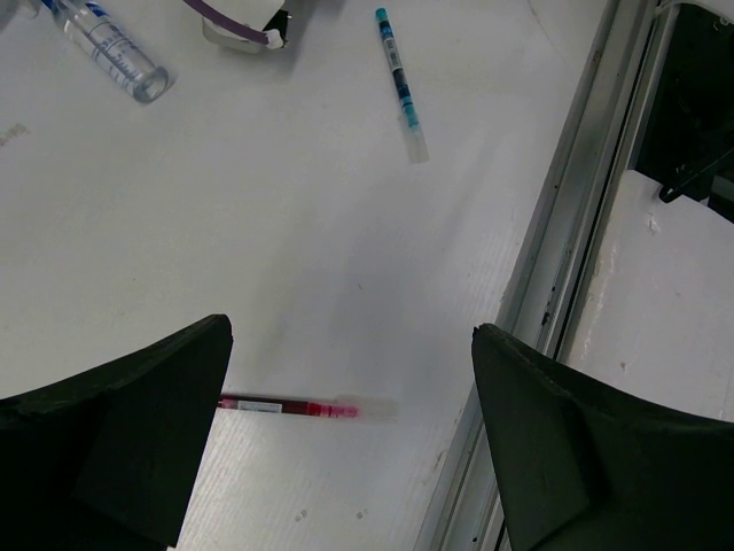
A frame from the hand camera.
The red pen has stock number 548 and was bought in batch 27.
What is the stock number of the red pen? 548
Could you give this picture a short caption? Two pens and a clear bottle lie on a scuffed white work surface beside a metal rail.
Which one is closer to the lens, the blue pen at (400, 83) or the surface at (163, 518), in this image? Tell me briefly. The surface at (163, 518), I think.
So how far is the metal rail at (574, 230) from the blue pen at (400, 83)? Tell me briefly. Just about 19.5 cm.
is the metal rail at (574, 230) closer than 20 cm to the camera no
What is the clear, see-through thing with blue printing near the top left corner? It looks like a small transparent plastic bottle with a printed label.
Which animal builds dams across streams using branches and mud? Beavers build dams out of branches and mud.
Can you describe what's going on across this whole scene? A pair of dark gripper fingers reaches in from the bottom corners over a worn white surface. A red pen lies between them, while a blue pen and a clear bottle rest farther up. A metal rail runs diagonally along the right side, with more white surface and a dark area beyond it.
